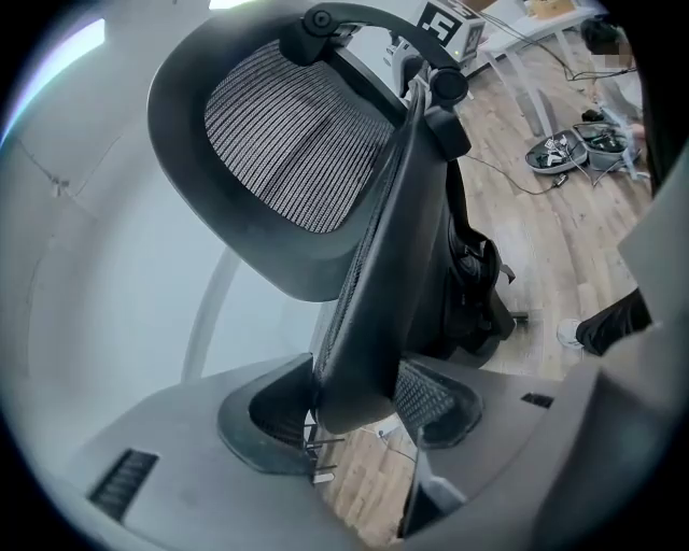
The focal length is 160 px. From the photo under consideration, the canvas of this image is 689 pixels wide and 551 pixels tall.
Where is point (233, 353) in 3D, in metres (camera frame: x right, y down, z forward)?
(-1.018, 0.712, 1.199)

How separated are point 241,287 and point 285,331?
593 mm

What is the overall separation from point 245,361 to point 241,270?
839mm

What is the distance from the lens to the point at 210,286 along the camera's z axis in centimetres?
115.4

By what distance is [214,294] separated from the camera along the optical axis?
46.50 inches

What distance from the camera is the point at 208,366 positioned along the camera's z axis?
1.05 m

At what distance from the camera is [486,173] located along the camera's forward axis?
1018mm

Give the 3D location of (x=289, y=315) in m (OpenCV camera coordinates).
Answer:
(-0.562, 0.406, 1.507)

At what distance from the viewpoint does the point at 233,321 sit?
1.25m

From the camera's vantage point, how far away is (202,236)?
114.7cm

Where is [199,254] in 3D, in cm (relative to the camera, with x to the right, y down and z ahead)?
(-127.5, -17.2, 112.3)

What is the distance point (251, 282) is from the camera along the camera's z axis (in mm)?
1388

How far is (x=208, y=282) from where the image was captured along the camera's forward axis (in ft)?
3.75

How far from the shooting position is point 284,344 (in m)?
1.47
